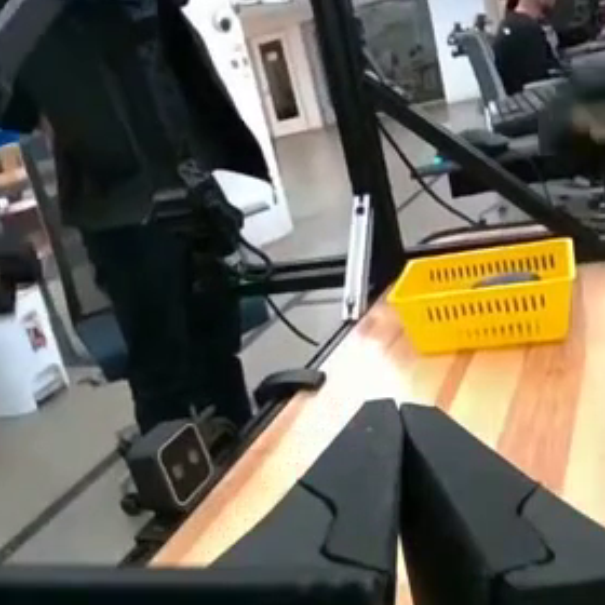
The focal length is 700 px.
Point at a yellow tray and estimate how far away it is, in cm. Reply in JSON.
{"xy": [463, 316], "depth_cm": 59.2}
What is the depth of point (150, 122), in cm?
89.6
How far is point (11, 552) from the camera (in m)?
2.138
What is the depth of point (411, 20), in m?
4.064
